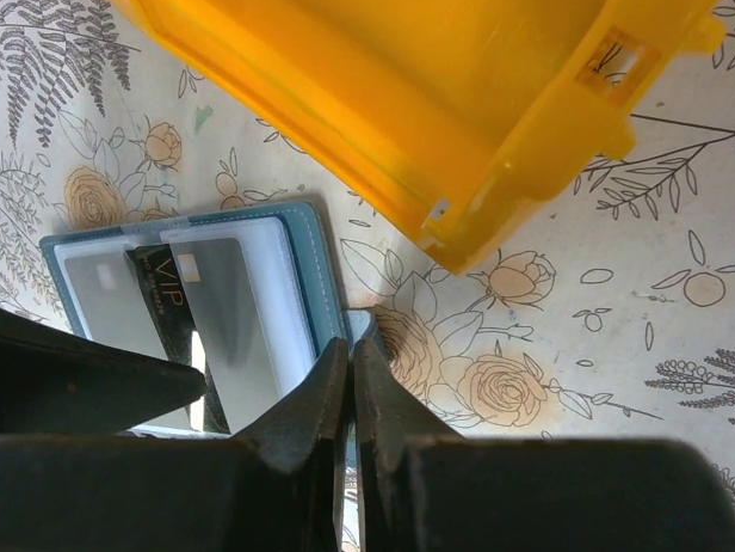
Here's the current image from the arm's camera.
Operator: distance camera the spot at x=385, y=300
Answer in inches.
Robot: ~7.0 in
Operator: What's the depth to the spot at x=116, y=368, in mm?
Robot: ~171 mm
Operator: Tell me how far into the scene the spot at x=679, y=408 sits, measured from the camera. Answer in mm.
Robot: ~147 mm
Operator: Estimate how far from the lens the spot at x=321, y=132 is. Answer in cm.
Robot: ~12.9 cm
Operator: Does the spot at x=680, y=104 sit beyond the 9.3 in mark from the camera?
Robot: no
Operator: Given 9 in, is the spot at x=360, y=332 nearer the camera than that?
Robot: yes
